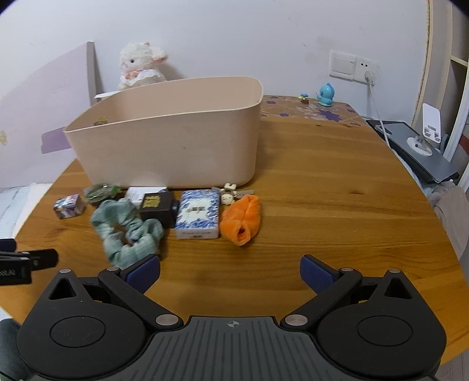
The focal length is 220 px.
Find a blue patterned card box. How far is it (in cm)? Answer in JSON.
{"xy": [198, 214], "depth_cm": 24.6}
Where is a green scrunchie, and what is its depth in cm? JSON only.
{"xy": [113, 213], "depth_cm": 22.9}
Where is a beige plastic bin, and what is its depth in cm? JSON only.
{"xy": [181, 132], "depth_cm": 23.2}
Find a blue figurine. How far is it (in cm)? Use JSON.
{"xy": [326, 93], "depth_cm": 54.4}
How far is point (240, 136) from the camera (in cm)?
24.3
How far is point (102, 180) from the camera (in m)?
0.299
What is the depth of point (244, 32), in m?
0.502
